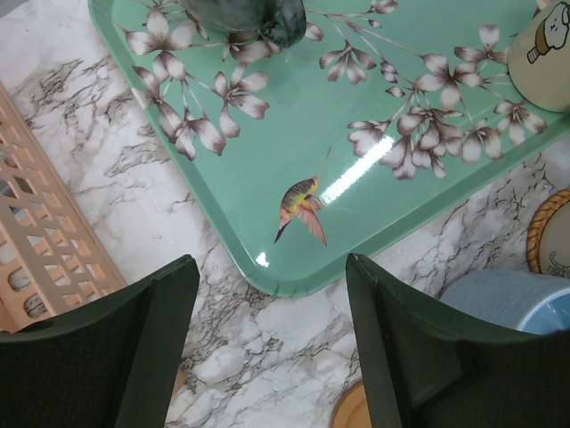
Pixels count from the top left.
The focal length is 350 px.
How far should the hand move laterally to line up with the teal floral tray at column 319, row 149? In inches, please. Right by 1.3in
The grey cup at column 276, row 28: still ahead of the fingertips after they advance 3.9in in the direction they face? Yes
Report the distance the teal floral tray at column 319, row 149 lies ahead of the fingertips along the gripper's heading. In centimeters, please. Approx. 13.6cm
